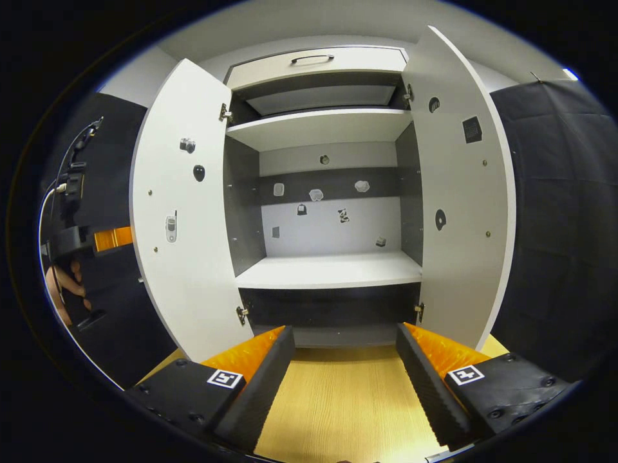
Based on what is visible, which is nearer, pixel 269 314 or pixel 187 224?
pixel 187 224

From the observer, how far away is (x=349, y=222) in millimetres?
717

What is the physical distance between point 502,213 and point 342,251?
1.984 ft

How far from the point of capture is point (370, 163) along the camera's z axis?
2.193 feet

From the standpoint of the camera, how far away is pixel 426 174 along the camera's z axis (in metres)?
0.364

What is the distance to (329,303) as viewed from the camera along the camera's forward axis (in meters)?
0.725

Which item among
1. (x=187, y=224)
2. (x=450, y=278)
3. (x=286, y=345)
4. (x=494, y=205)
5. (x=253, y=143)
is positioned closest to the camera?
(x=286, y=345)

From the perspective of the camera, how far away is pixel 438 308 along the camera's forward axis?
1.069 feet

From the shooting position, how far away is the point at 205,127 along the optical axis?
36.3cm

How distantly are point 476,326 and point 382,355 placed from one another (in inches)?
17.64

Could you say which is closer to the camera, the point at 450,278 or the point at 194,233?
the point at 450,278

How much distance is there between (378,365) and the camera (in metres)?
0.476

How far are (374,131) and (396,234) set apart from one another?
41.5 centimetres

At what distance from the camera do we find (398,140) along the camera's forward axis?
1.954 feet

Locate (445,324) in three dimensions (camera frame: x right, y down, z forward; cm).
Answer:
(24.8, 20.1, 28.8)

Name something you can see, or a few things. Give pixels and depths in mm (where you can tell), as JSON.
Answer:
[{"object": "white shoe cabinet", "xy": [328, 270], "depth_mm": 565}, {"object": "handle", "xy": [315, 56]}]

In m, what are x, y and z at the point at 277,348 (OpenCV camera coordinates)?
(-0.025, 0.087, 0.116)

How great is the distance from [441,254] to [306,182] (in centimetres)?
52.9
